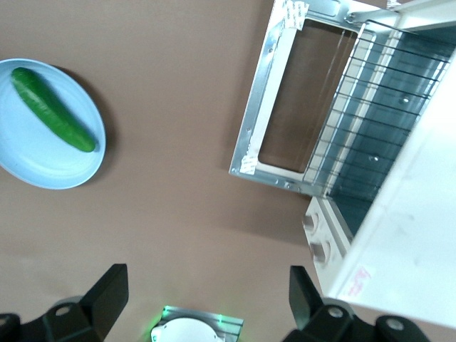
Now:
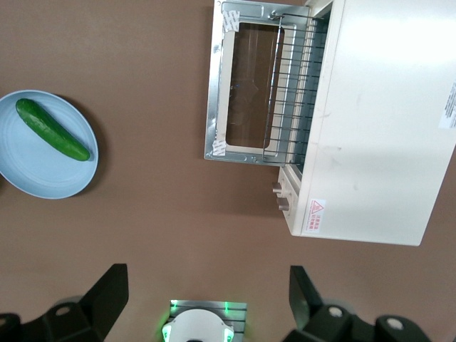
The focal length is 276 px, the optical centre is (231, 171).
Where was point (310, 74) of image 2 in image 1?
[375, 100]
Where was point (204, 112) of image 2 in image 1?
[237, 117]
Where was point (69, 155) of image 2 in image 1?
[71, 144]
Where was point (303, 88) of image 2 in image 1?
[362, 116]
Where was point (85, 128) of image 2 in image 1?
[93, 115]
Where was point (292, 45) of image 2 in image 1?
[364, 61]
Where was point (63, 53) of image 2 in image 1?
[76, 19]
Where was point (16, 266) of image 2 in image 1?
[1, 248]
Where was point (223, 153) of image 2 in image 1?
[252, 171]
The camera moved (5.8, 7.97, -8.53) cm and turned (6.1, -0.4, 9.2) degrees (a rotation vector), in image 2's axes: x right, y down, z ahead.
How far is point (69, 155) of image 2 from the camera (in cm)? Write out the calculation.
Match in image 1: (71, 144)
Lens distortion: small
Without the rotation = (71, 144) rotated by (-6.1, 0.4, -9.2) degrees = (74, 199)
Parallax in y = 199 - 155 = 44 px
Pixels from centre = 199 - 171 = 28 px
Depth = (focal length * move down - pixels from centre * move ahead) / parallax = (276 * 7.97 - 28 * (-8.53)) / 44 = (2199.72 - (-238.84)) / 44 = 2438.56 / 44 = 55.4 cm
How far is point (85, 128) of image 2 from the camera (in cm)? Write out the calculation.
Match in image 1: (93, 115)
Lens distortion: small
Without the rotation = (93, 115) rotated by (-6.1, 0.4, -9.2) degrees = (92, 167)
Parallax in y = 167 - 128 = 39 px
Pixels from centre = 167 - 171 = -4 px
Depth = (focal length * move down - pixels from centre * move ahead) / parallax = (276 * 7.97 - (-4) * (-8.53)) / 39 = (2199.72 - 34.12) / 39 = 2165.6 / 39 = 55.5 cm
